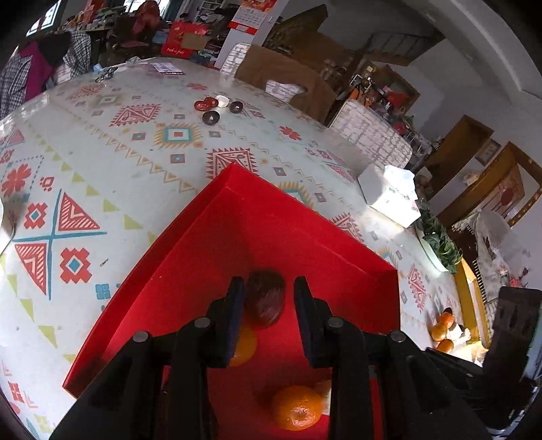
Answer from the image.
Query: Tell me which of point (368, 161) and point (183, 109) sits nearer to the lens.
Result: point (183, 109)
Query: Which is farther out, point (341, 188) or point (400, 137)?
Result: point (400, 137)
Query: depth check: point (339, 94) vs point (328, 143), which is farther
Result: point (339, 94)
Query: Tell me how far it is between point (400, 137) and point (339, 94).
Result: roughly 191.1 cm
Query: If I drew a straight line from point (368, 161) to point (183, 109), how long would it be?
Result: roughly 53.4 cm
